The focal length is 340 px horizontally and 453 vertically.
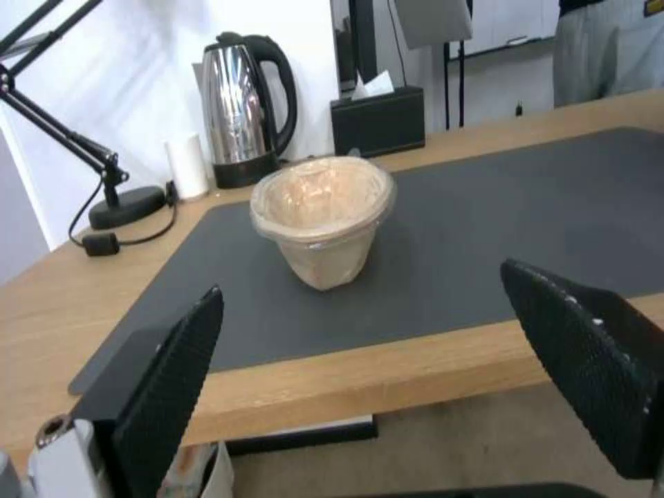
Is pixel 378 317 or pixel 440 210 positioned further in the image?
pixel 440 210

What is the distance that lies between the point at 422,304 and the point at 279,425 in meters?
0.14

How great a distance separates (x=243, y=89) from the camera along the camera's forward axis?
2.209ft

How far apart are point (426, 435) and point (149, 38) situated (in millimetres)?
1196

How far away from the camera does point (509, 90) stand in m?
2.62

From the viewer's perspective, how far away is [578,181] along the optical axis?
437 millimetres

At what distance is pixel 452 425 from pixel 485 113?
2.19 m

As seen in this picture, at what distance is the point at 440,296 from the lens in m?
0.29

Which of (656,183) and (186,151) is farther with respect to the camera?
(186,151)

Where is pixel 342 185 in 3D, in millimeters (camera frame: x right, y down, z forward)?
(12, -66, 419)

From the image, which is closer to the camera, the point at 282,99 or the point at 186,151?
the point at 186,151

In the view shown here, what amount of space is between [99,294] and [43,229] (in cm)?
67.8

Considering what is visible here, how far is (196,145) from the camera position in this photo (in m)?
0.68

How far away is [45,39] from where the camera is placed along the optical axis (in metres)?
0.57

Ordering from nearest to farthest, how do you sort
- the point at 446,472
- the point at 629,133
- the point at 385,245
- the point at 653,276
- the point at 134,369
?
the point at 134,369 < the point at 653,276 < the point at 385,245 < the point at 629,133 < the point at 446,472

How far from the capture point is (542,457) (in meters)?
1.04

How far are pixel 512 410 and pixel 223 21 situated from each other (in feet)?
4.19

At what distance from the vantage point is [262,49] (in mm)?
706

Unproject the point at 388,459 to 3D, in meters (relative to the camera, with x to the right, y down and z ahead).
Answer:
(0.186, 0.508, 1.105)

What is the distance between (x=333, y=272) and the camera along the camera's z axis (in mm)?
309

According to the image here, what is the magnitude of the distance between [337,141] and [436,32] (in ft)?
4.40

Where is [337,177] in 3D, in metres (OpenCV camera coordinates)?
(0.006, -0.074, 0.427)

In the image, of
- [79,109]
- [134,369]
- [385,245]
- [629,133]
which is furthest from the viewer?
[79,109]
